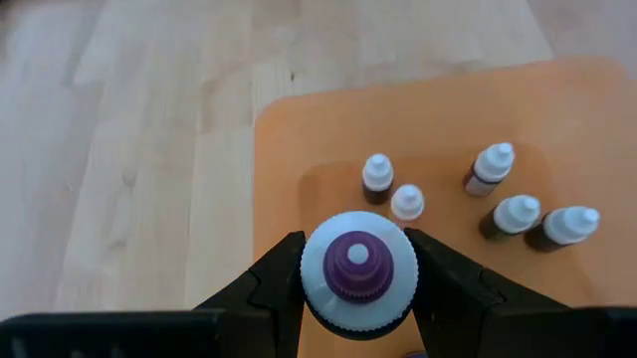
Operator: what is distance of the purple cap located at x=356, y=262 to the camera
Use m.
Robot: I'd say 0.076 m.
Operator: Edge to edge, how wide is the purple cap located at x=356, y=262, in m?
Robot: Probably around 0.017 m.
